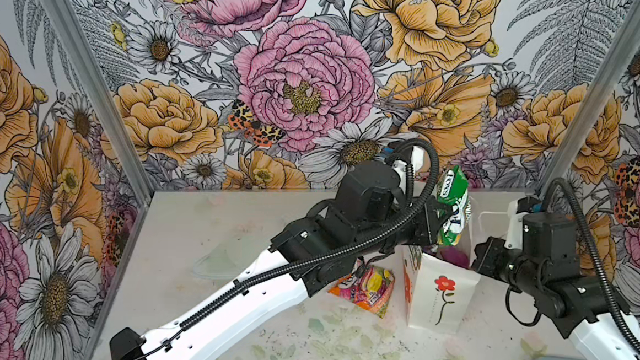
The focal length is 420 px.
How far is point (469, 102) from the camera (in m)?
1.038
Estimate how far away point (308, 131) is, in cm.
110.3
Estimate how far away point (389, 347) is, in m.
0.935
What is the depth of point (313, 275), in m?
0.474
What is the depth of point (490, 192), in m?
1.282
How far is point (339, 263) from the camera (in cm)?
48.6
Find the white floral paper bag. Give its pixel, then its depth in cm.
(437, 291), 82.0 cm
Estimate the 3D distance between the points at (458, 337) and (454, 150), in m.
0.521
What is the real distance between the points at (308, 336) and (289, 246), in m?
0.501
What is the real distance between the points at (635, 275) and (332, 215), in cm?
80.0
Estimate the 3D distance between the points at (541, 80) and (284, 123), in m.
0.639
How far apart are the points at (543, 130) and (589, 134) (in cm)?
10.7
